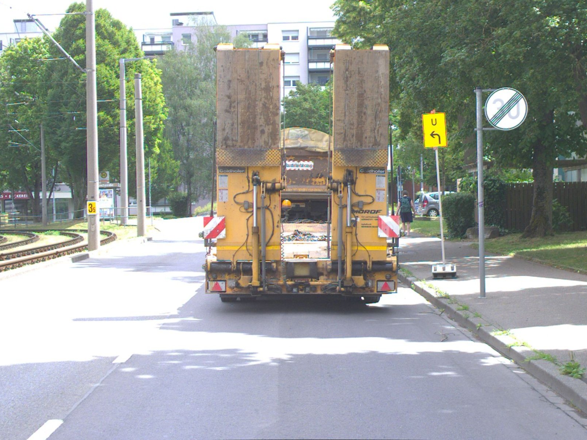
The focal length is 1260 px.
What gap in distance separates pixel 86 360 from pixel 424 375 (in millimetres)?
3293

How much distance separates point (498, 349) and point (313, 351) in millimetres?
1970

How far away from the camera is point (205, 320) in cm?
1584

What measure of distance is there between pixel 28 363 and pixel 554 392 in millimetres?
4950

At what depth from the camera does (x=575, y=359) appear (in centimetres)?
1091

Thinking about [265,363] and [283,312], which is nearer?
[265,363]

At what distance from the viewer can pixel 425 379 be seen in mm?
10700

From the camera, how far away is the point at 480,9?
942 inches

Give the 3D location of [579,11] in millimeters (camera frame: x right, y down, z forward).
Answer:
(5267, -3815, 23043)

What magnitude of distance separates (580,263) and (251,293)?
9702mm

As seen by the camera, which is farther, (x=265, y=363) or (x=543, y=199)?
(x=543, y=199)

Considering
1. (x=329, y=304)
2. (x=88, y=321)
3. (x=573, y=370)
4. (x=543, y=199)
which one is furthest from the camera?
(x=543, y=199)

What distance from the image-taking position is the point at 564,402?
957cm

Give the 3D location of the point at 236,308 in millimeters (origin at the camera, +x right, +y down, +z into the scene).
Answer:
(-804, 1232, 17664)

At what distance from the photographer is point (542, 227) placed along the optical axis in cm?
3356

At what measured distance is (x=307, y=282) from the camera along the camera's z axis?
1617 cm

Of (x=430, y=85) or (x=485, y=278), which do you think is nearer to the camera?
(x=485, y=278)

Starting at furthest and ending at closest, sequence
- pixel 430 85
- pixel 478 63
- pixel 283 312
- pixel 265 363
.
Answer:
pixel 430 85
pixel 478 63
pixel 283 312
pixel 265 363

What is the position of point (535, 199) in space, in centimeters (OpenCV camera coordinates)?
(759, -64, 3927)

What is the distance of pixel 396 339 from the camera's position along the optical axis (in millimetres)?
13931

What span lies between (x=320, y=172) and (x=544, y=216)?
46.5ft

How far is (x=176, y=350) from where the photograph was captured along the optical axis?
41.7ft

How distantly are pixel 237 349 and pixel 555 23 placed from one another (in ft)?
39.5
